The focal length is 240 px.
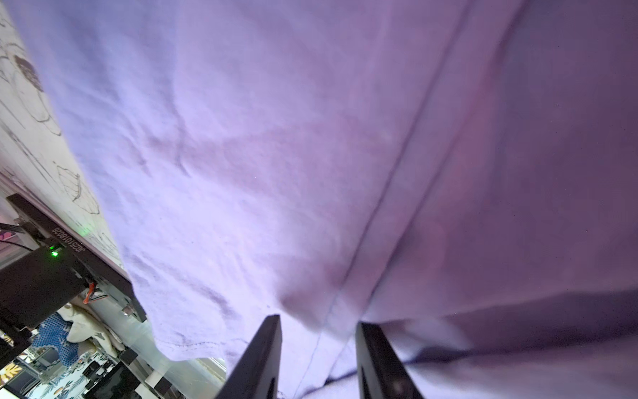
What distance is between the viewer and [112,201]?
105 mm

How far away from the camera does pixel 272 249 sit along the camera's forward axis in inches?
3.44

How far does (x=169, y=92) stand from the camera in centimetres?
6.0

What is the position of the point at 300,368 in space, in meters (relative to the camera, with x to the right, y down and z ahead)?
(-0.011, 0.089, 0.139)

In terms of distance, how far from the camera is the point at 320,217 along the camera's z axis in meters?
0.070

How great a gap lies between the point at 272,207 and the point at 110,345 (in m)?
0.739

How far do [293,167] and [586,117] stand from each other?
0.181 ft

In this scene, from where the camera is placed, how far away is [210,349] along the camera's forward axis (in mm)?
181

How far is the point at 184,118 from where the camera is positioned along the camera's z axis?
0.205 ft

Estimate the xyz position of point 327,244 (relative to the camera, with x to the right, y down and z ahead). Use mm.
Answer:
(3, 13, 75)

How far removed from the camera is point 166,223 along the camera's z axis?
0.339 ft

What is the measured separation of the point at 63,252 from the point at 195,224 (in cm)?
27.7

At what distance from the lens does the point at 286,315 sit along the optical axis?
0.365 ft

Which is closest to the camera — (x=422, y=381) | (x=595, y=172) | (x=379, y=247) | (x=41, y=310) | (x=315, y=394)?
(x=595, y=172)

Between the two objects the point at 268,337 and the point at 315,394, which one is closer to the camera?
the point at 268,337

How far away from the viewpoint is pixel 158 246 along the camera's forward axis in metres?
0.119

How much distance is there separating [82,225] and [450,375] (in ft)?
0.975

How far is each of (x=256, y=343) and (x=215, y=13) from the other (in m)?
0.084

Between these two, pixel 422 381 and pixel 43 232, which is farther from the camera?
pixel 43 232

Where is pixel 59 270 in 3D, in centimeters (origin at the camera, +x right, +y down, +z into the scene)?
(-27.1, 7.0, 25.3)

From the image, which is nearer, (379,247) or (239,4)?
(239,4)

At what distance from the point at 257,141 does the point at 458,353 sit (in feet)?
0.287

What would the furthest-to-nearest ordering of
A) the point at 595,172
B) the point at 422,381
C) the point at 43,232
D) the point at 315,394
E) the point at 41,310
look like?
the point at 43,232 → the point at 41,310 → the point at 315,394 → the point at 422,381 → the point at 595,172
